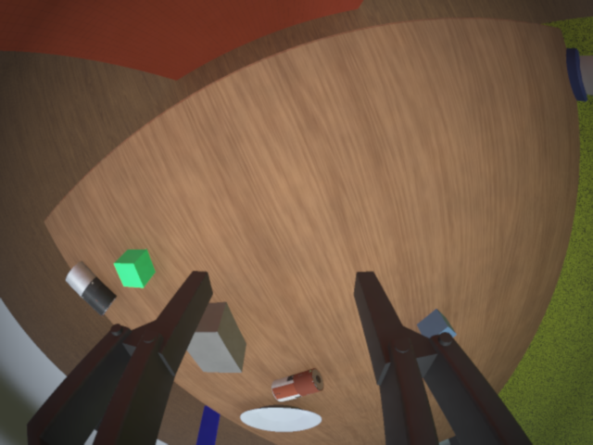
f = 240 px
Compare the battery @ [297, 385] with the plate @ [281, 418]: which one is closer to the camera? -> battery
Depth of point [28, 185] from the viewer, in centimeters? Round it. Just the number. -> 83
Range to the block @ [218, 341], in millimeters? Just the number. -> 189
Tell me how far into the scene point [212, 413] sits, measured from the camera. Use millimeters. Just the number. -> 1640
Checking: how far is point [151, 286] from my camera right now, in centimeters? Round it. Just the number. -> 21
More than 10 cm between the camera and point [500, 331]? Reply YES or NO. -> YES.
